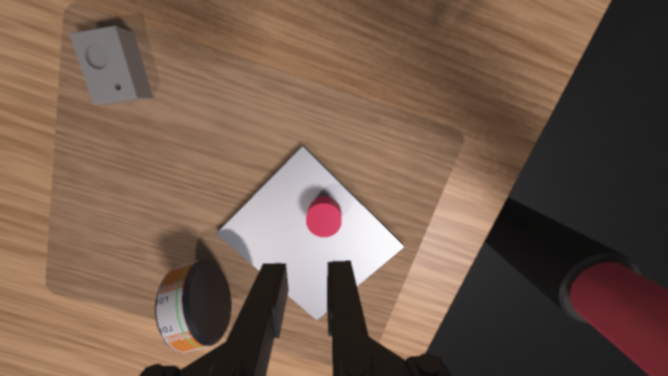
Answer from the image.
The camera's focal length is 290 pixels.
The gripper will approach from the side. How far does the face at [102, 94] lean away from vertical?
approximately 90 deg
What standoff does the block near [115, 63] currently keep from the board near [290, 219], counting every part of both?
approximately 5.4 inches
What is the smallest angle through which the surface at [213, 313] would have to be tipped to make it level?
approximately 90 deg
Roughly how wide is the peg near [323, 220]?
approximately 1.4 inches
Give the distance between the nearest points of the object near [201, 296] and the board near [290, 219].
approximately 1.0 inches
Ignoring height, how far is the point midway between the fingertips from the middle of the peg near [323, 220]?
approximately 1.9 inches
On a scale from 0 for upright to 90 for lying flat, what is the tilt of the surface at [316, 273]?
approximately 90 deg
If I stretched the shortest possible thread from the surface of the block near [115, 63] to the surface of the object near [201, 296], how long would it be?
approximately 6.6 inches
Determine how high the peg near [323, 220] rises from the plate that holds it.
approximately 1.0 inches
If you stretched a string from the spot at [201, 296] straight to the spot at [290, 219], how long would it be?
approximately 4.5 inches
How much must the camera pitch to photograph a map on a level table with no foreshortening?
approximately 15 deg
